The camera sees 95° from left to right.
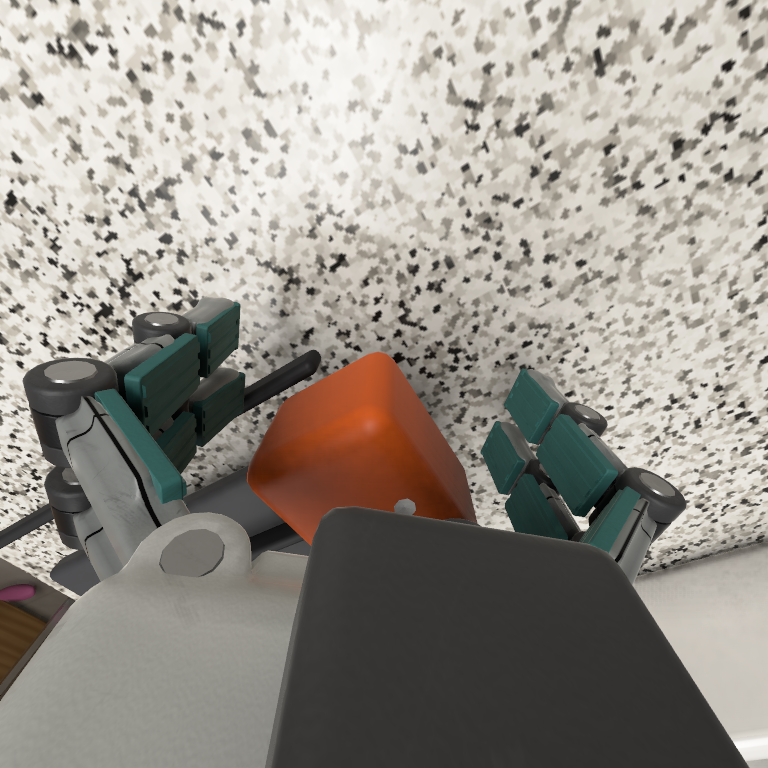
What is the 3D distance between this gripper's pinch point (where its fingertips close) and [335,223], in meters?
0.08

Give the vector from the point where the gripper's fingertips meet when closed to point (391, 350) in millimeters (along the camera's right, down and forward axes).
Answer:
(8, -20, 35)

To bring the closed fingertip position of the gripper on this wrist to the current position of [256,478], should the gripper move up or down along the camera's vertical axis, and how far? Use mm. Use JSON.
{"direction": "down", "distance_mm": 27}

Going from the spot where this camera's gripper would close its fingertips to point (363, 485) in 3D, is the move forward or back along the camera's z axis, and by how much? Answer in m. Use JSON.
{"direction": "back", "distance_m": 0.047}

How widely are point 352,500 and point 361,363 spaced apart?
1.84 inches

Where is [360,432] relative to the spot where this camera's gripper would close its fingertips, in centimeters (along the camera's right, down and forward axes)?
(-0.3, 1.1, -5.5)

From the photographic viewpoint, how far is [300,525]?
113mm

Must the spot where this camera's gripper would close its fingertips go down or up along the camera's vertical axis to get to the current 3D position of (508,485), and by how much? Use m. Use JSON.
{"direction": "down", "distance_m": 0.040}

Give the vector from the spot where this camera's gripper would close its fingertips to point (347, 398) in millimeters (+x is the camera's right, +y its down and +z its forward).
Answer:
(-7, 2, -43)

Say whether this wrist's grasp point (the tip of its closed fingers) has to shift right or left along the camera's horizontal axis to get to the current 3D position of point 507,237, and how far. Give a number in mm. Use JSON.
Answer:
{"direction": "right", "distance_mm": 59}

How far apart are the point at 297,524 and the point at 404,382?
0.06 m

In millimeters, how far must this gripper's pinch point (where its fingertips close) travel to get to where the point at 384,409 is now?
52

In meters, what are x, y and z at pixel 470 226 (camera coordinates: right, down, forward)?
(0.038, -0.070, 0.154)

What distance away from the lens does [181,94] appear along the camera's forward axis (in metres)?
0.14

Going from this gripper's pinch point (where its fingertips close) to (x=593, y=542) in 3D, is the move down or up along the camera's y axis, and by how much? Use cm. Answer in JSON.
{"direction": "down", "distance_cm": 3.0}

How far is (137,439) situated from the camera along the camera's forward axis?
6.4 centimetres

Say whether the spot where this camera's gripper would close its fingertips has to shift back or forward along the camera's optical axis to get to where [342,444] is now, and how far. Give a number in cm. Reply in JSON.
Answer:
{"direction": "back", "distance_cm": 5.3}

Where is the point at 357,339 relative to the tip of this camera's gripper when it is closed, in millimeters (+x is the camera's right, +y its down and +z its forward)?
(-10, -25, 33)

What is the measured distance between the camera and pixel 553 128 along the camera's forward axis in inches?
5.37

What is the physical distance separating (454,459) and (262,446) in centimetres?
7.6
